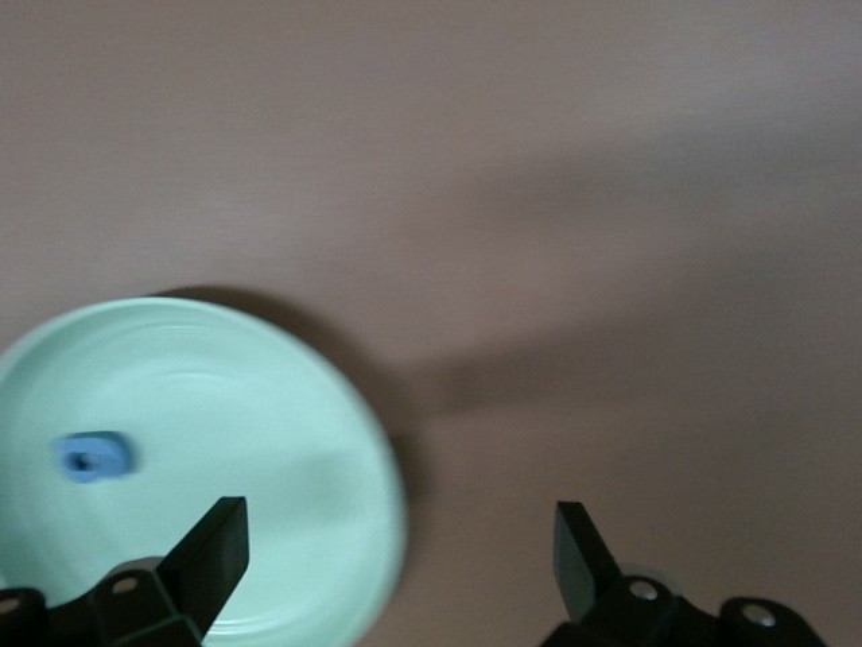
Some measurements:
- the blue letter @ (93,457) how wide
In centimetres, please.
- 2.3 cm
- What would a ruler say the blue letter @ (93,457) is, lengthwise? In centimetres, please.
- 3.3 cm
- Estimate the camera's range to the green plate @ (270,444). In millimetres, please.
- 249 mm
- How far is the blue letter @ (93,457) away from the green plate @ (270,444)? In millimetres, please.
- 84 mm
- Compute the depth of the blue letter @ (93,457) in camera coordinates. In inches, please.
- 9.7 in
